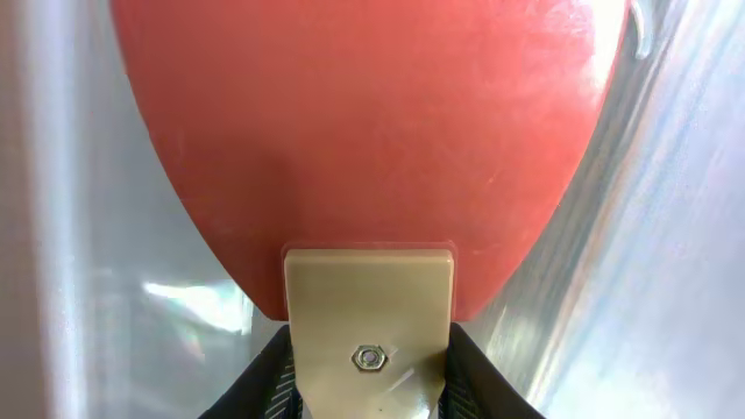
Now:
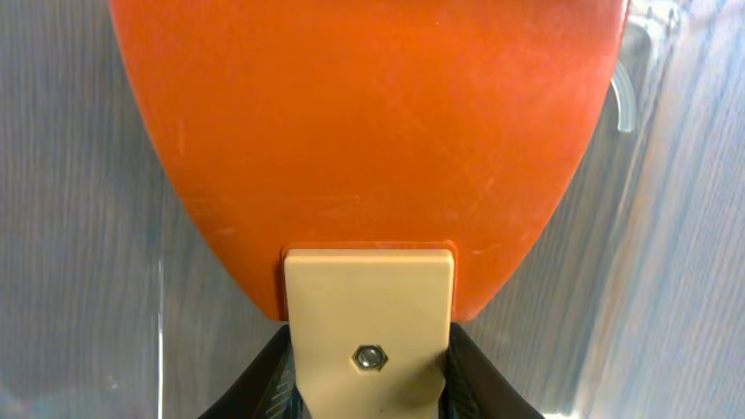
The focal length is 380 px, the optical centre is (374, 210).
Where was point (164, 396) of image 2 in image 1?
hidden
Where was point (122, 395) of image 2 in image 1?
hidden
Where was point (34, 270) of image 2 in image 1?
hidden
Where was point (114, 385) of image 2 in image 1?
hidden
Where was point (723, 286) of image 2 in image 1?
[710, 200]
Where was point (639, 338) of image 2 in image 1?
[632, 237]
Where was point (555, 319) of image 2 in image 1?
[563, 216]
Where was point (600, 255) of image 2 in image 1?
[607, 165]
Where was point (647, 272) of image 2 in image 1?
[646, 183]
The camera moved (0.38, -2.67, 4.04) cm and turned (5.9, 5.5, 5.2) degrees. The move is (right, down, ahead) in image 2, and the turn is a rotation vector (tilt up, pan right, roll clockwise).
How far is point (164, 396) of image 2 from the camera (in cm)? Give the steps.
In image 1: hidden, so can't triangulate
Depth ≈ 15.3 cm
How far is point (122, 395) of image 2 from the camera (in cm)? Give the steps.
In image 1: hidden, so can't triangulate
Depth ≈ 15.4 cm
